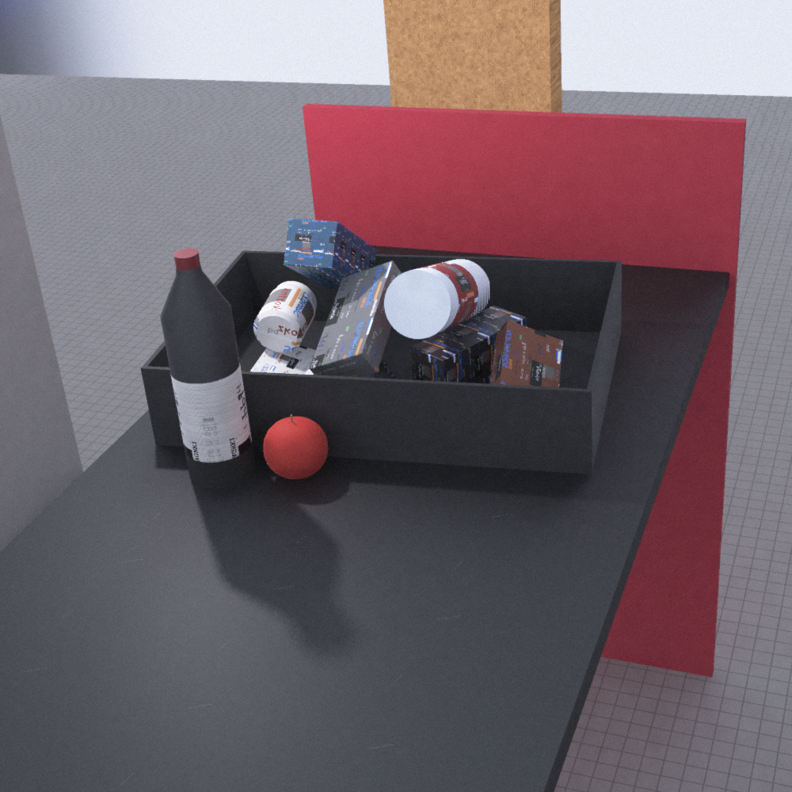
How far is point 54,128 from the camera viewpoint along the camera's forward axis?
6.244 metres

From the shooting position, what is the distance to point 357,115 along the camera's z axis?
7.260 feet

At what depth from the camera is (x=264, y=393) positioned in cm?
167.3

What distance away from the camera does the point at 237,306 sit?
201.2 centimetres

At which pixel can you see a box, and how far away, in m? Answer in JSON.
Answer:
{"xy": [325, 251], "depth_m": 1.759}

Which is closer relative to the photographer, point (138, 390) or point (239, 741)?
point (239, 741)

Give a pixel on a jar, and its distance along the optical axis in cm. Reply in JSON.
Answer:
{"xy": [285, 317], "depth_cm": 179.6}

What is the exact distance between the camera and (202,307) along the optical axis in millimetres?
1540

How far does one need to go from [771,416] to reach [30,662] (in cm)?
245.4

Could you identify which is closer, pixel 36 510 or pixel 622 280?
pixel 622 280

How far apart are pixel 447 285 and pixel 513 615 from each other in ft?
1.472

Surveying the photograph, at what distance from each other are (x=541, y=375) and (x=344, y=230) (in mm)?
351

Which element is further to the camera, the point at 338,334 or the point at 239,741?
the point at 338,334

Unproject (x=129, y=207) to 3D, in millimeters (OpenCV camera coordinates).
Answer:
(-1083, -764, 5172)

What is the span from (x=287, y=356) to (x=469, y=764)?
79.3 centimetres

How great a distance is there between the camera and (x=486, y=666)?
1.314 m

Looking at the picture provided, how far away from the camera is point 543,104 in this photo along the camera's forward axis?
317.1cm

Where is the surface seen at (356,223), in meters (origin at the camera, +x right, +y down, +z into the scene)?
(-0.073, -0.314, 2.319)

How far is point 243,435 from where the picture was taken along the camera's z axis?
1.639m
